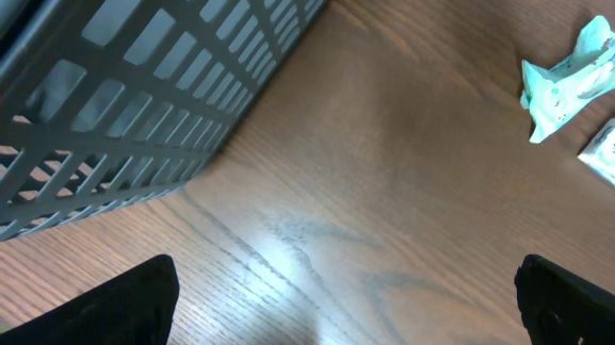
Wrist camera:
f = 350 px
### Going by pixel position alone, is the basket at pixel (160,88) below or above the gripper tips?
above

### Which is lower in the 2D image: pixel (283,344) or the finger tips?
pixel (283,344)

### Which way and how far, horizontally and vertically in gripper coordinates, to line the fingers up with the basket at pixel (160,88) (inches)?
left by 3.5 inches and up by 1.0 inches

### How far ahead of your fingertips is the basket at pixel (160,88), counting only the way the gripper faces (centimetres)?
9.6 centimetres

